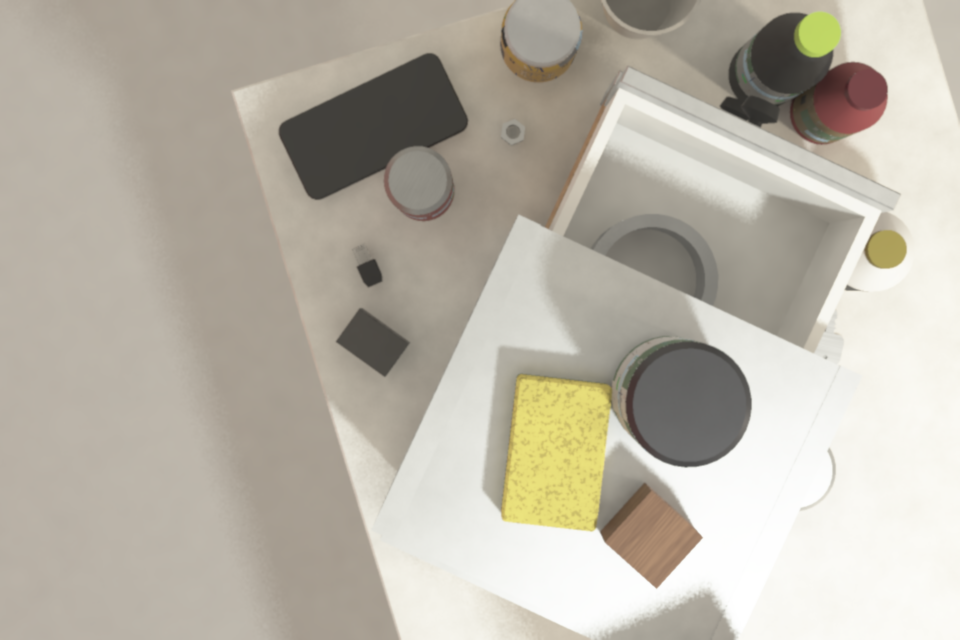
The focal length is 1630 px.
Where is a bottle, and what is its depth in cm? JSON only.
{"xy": [840, 104], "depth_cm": 125.2}
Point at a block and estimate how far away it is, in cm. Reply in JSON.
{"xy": [372, 342], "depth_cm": 136.1}
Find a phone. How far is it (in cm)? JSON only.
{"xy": [372, 125], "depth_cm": 138.3}
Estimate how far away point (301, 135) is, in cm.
138.3
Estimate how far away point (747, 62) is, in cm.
129.1
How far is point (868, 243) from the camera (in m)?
1.254
